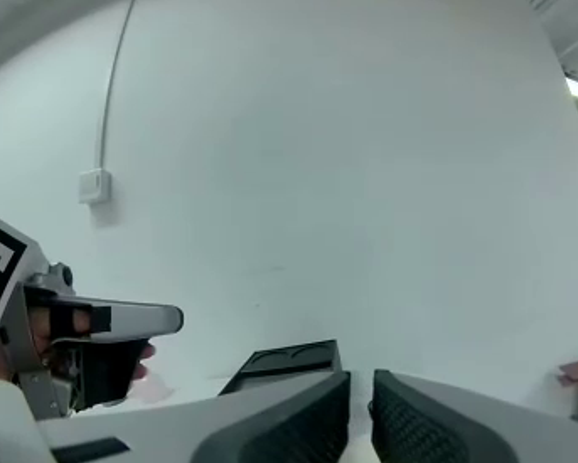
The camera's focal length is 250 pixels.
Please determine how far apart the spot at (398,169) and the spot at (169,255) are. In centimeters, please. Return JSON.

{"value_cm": 69.2}

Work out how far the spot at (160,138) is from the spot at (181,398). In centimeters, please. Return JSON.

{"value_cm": 70.2}

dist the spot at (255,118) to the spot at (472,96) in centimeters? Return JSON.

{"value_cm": 75.7}

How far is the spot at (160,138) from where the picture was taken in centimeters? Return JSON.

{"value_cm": 75.1}

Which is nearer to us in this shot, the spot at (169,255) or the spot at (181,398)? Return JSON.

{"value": "spot at (181,398)"}

